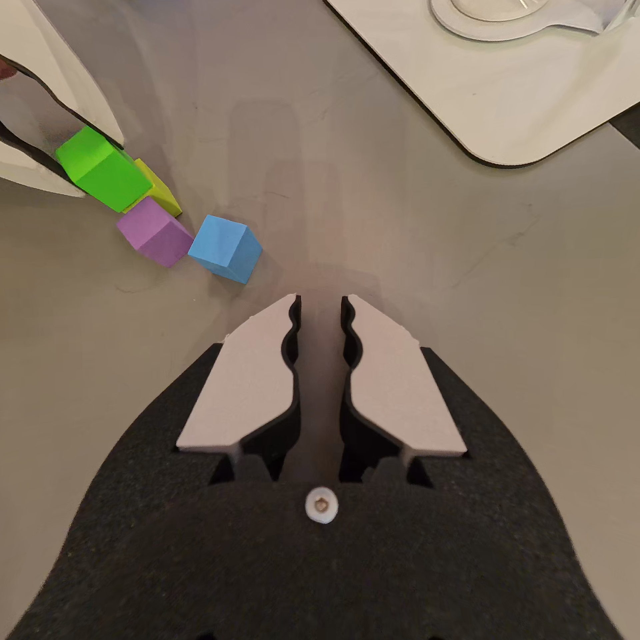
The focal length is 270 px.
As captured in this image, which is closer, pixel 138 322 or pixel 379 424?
pixel 379 424

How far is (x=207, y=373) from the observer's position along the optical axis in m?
0.081

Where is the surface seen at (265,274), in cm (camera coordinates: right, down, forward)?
(-3.3, -2.7, 16.1)

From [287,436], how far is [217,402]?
2.1cm

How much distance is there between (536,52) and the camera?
164 millimetres

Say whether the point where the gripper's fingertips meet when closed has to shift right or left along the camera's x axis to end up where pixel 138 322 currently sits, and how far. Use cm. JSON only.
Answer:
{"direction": "left", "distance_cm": 11.2}

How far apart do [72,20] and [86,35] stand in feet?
0.098

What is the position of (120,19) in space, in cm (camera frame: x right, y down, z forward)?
(-17.4, -26.1, 23.3)

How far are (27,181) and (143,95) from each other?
0.137 m

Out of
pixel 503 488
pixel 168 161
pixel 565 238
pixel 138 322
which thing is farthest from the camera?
pixel 168 161

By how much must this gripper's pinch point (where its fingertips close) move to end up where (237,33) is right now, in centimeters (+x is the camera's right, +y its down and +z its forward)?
(-6.5, -21.4, 6.7)

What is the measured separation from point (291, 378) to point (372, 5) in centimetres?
27.0

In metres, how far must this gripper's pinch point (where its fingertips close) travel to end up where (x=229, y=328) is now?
0.057

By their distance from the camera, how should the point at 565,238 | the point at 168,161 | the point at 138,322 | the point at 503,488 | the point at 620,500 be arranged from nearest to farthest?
the point at 503,488 → the point at 620,500 → the point at 565,238 → the point at 138,322 → the point at 168,161

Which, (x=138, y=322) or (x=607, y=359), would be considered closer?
(x=607, y=359)

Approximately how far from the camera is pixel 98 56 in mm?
226

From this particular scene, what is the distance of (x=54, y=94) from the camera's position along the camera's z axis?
0.115 metres

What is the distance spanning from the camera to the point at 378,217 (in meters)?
0.159

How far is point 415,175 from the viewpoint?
0.532 feet

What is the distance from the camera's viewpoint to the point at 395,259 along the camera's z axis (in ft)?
0.499

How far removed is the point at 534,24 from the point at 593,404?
223 millimetres

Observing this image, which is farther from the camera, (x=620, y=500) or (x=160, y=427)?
(x=620, y=500)

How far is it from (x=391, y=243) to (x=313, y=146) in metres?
0.087

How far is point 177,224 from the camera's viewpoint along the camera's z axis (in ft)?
0.511

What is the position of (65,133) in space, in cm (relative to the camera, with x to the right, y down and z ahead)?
(-20.0, -14.6, 21.1)

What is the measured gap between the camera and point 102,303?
17.2 centimetres

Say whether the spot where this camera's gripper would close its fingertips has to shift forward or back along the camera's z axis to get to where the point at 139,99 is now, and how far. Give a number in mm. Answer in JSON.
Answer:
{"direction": "forward", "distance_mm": 66}
